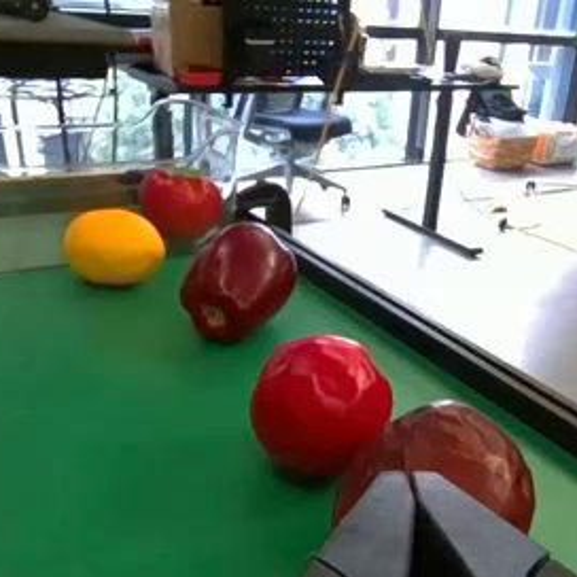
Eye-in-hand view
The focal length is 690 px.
[request] Does the bright red tomato-like fruit at (179, 194) measure narrower than 100 millimetres?
[reply] Yes.
[request] Which way, right or left, should the bright red tomato-like fruit at (179, 194) be shifted to be centred horizontally in the image?
[reply] right
